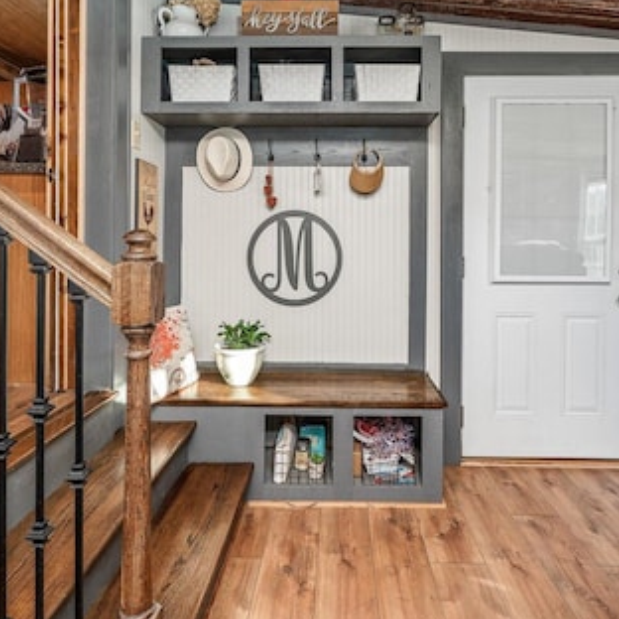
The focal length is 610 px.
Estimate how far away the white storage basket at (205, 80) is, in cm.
272.5
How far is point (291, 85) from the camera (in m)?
2.74
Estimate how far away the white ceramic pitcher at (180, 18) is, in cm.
281.4
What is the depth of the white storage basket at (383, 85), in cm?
271.5
